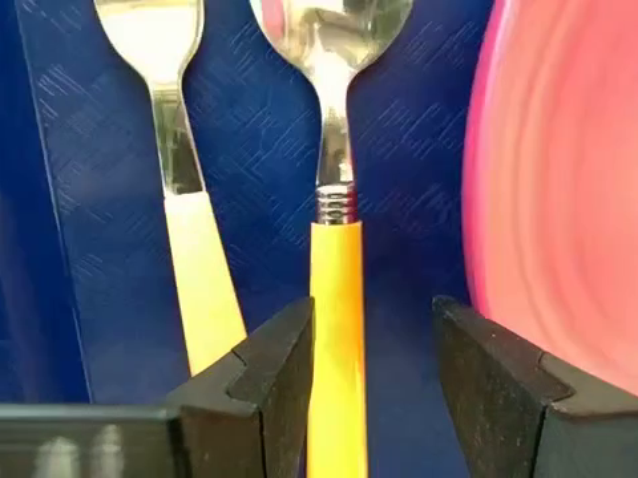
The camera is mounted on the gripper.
Measured sideways from the fingers, the position of the pink plate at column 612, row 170 is 0.072 m to the right.
Per the wrist feed, pointing the jaws at the spoon at column 331, row 35 needs a move up.
The spoon at column 331, row 35 lies ahead of the gripper tips, along the gripper axis, by 0.017 m.
To line the gripper up with the spoon at column 331, row 35, it needs to move 0.012 m to the left.
The estimated depth of the pink plate from the camera is 0.128 m.
Judging by the wrist camera, the tool tip reaches alignment with the pink plate by moving up.
